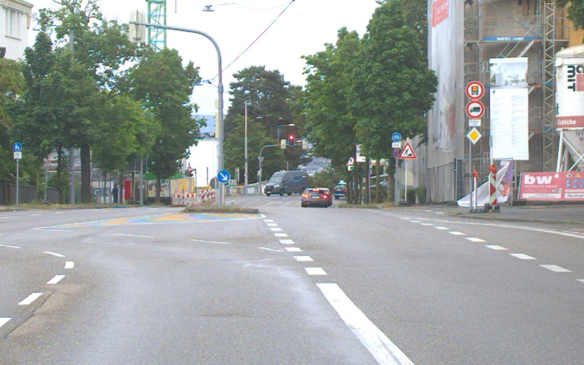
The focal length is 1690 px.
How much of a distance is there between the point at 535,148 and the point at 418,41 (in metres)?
7.68

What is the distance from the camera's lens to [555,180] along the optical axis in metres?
71.0

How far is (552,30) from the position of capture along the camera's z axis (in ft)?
251

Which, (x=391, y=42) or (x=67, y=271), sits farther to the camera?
(x=391, y=42)

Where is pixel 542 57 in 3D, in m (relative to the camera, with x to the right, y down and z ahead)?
(10.58, -5.24, 71.67)

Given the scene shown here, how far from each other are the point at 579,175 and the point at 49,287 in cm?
5315

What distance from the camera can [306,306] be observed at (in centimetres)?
1743

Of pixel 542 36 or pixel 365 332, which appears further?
pixel 542 36

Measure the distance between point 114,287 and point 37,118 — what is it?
58432 millimetres

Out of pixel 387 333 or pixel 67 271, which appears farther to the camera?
pixel 67 271

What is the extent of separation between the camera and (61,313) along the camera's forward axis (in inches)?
649

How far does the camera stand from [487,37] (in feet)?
262

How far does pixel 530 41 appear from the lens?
76.9 metres

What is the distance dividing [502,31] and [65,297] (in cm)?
6144

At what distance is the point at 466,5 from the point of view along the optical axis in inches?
3106

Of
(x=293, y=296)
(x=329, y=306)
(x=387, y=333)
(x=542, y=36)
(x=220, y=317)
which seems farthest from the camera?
(x=542, y=36)

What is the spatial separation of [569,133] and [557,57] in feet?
12.6

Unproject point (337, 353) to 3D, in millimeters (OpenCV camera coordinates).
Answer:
(358, 1343, 13398)

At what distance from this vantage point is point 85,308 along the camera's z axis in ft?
55.9

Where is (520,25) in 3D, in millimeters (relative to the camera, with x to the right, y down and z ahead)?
(10362, -7076, 77205)

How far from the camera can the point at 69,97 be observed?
7799 cm

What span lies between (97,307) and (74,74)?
61.5m

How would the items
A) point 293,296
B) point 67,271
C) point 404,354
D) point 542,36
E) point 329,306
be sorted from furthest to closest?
point 542,36, point 67,271, point 293,296, point 329,306, point 404,354
